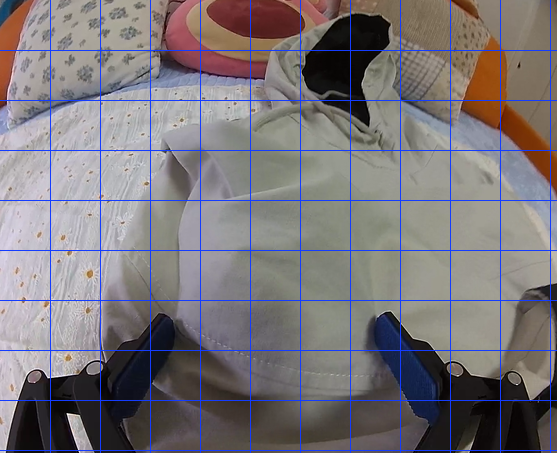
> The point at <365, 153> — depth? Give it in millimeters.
223 mm.
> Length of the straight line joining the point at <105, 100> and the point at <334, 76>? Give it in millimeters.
362 mm.
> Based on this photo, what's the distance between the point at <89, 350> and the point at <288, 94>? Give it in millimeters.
289 mm.
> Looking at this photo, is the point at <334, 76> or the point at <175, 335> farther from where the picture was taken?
The point at <334, 76>.
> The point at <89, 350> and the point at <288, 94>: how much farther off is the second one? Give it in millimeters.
157 mm.
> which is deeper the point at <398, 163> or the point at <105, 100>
The point at <105, 100>.
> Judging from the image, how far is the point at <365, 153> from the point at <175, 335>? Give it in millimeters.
216 mm.
